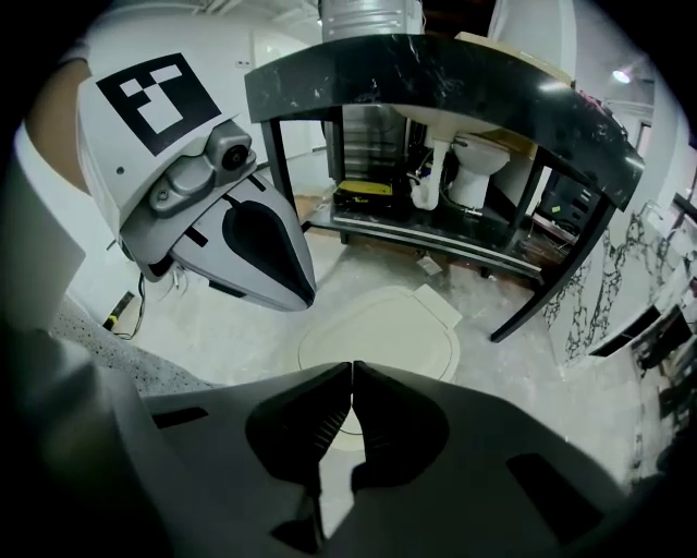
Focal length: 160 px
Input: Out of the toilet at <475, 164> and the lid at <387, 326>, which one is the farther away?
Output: the toilet
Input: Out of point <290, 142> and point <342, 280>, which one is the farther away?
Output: point <290, 142>
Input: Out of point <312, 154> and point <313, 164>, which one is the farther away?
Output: point <312, 154>
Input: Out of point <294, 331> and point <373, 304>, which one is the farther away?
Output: point <294, 331>
